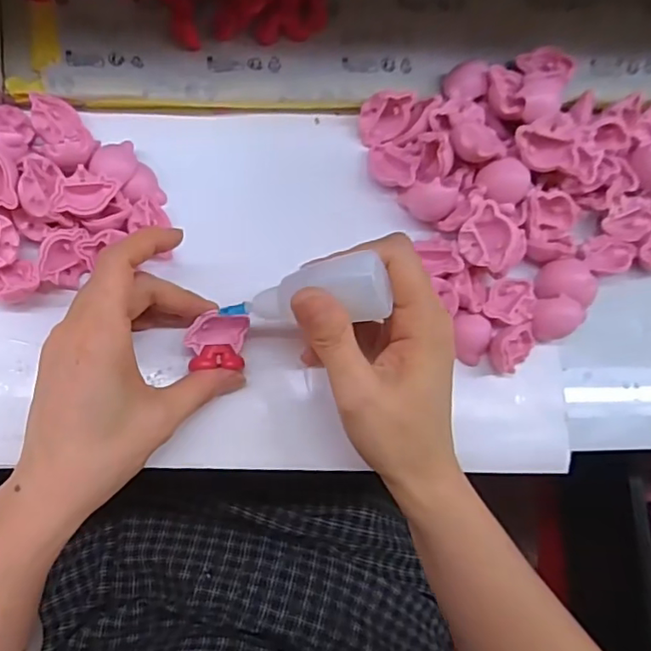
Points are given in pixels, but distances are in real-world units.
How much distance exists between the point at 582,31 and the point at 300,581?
1.359ft

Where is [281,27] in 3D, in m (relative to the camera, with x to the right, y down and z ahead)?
(-0.033, -0.179, 0.372)

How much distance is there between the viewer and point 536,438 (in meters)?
0.37

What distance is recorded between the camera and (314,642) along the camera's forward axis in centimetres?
37.5

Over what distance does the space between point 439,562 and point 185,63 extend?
0.32 m

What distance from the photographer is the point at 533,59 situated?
1.324 feet

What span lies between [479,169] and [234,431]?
21.3 centimetres

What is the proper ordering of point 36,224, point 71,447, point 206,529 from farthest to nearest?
point 206,529 → point 36,224 → point 71,447

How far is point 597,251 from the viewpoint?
40.7 cm

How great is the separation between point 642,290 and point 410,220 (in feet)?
0.54

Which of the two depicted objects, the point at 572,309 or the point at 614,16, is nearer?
the point at 572,309

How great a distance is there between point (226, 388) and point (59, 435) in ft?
0.31

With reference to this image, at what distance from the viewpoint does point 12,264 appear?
28.8 centimetres

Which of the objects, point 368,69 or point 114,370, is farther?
point 368,69

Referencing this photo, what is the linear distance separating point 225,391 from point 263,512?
5.76 inches

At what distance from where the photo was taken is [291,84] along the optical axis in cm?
36.6

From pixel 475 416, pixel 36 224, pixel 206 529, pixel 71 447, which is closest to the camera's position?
pixel 71 447

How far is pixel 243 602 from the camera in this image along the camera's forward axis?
374mm

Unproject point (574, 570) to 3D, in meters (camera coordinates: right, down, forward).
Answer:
(0.217, 0.227, 0.551)

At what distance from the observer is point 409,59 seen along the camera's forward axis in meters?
0.40

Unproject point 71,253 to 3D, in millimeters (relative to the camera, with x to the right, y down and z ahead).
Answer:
(-142, -39, 298)

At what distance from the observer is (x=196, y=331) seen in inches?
12.10

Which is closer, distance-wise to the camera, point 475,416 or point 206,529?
point 475,416
